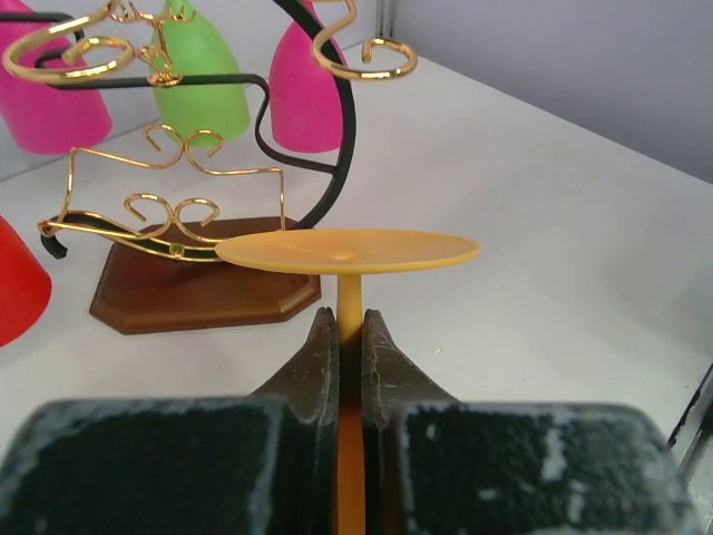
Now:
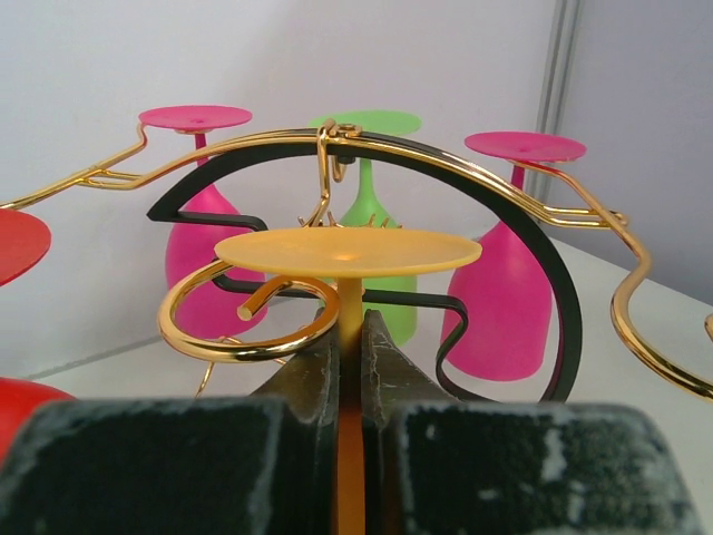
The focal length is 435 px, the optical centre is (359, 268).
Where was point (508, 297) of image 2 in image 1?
[311, 82]
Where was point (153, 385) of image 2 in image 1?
[28, 211]
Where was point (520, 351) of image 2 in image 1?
[330, 129]
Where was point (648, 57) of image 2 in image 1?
out of view
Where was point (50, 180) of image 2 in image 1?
out of view
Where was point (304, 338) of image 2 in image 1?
moved
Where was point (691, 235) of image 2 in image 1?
[509, 32]
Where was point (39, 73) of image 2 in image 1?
out of view
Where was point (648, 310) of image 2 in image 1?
[469, 103]
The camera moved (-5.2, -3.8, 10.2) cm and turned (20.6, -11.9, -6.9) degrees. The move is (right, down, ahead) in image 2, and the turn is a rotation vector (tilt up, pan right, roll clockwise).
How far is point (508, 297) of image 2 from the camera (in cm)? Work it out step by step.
Same point in image 1: (311, 82)
Lens distortion: small
Without the rotation = (311, 82) rotated by (-20.6, 11.9, 6.9) degrees = (415, 250)
Shift in x = 415 − 508 = -93 px
Pixels from centre = 415 − 359 = 56 px
Depth = (focal length × move right − pixels from centre × move ahead) / shift = (435 × (-5.2) − 56 × 10.2) / (-93) = (-2262 − 571.2) / (-93) = -2833.2 / (-93) = 30.5 cm
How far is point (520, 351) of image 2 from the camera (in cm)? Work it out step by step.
Same point in image 1: (330, 129)
Lens distortion: small
Without the rotation = (330, 129) rotated by (-20.6, 11.9, 6.9) degrees = (428, 293)
Shift in x = 428 − 520 = -92 px
Pixels from centre = 428 − 359 = 69 px
Depth = (focal length × move right − pixels from centre × move ahead) / shift = (435 × (-5.2) − 69 × 10.2) / (-92) = (-2262 − 703.8) / (-92) = -2965.8 / (-92) = 32.2 cm
